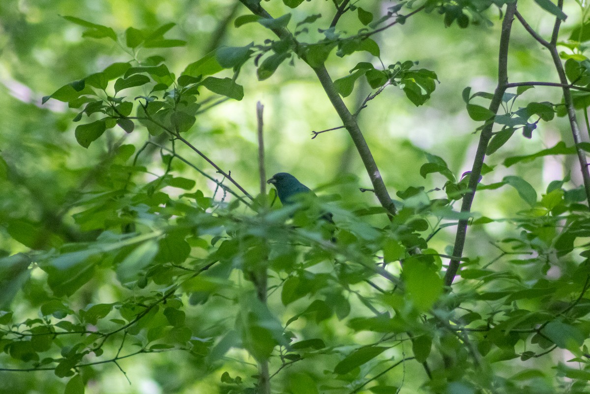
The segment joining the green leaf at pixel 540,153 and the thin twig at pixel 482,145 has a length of 0.11 metres.
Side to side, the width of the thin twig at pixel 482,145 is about 0.02 metres.
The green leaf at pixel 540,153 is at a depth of 1.36 metres.
